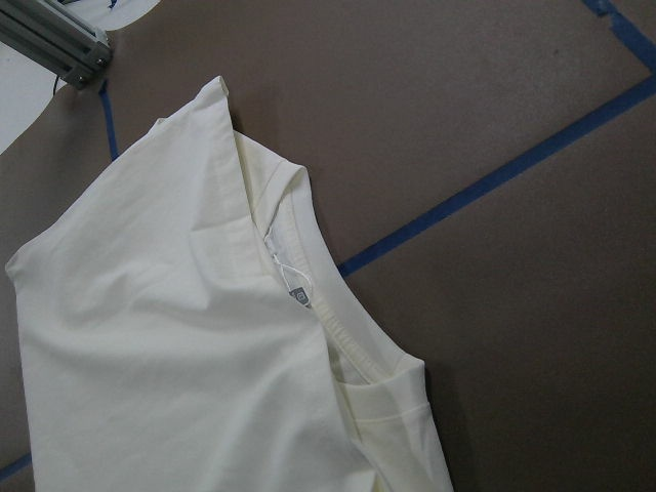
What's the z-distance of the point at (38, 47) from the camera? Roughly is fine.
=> ~50 cm
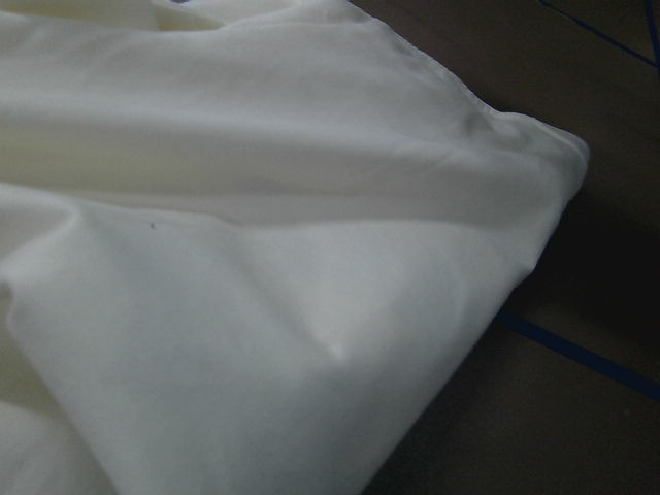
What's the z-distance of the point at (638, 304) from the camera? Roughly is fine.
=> ~28 cm
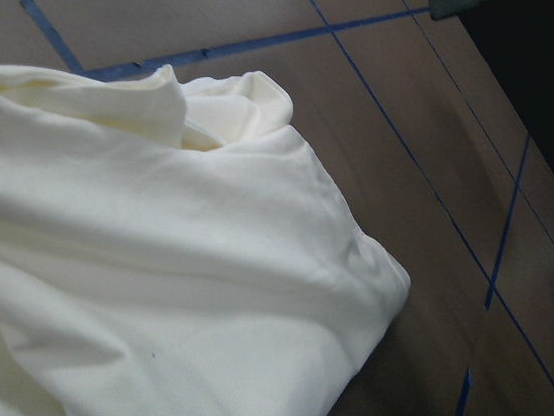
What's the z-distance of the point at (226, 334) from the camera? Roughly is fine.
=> ~25 cm
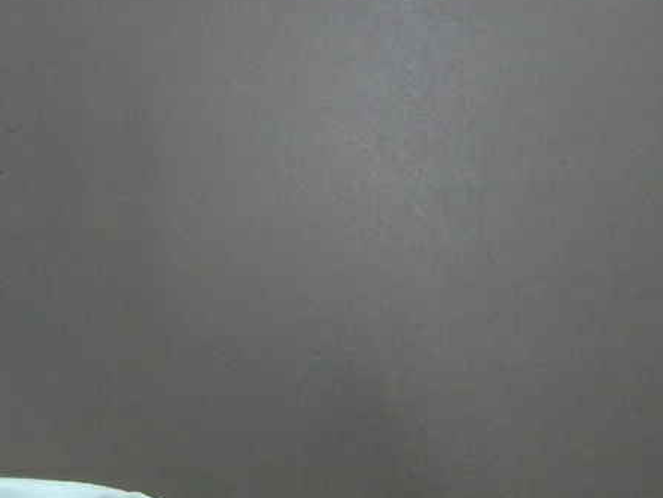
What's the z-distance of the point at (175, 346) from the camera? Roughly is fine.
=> ~28 cm
